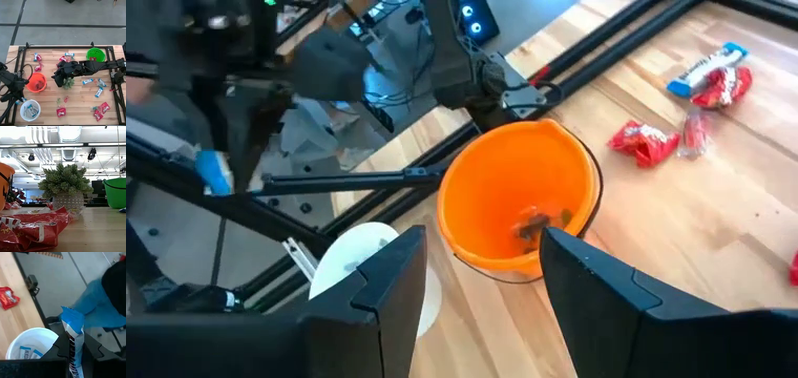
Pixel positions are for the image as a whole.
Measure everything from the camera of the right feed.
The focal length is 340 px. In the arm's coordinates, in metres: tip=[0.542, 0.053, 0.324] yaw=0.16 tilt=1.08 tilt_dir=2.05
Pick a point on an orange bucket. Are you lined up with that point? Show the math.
Orange bucket: at (520, 199)
Going straight down, the gripper lands at: (636, 374)
Error right in the image ~ -0.080 m
Error up in the image ~ 0.201 m
Image right, in the arm's axes = (cos(yaw), sin(yaw)) = (cos(0.16), sin(0.16)) = (0.987, 0.159)
Image up, in the arm's axes = (-sin(yaw), cos(yaw)) = (-0.159, 0.987)
Move = error right * image right + error up * image up = -0.080 * (0.987, 0.159) + 0.201 * (-0.159, 0.987) = (-0.111, 0.186) m
Target = tip + move = (0.542, 0.053) + (-0.111, 0.186) = (0.431, 0.239) m
Length of the move = sqrt((-0.111)**2 + 0.186**2) = 0.217 m
Lined up (within 0.02 m)? 0.217 >= 0.02, so no
